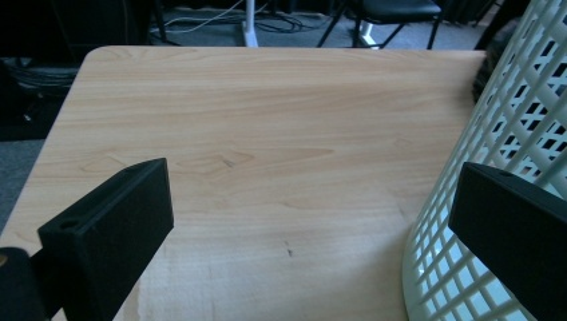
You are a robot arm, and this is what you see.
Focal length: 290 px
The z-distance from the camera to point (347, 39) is 179.8 cm.
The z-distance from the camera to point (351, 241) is 20.3 cm.
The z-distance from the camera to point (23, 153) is 95.0 cm.
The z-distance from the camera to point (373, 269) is 19.0 cm.
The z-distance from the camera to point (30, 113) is 104.8 cm.
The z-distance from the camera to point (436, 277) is 15.0 cm.
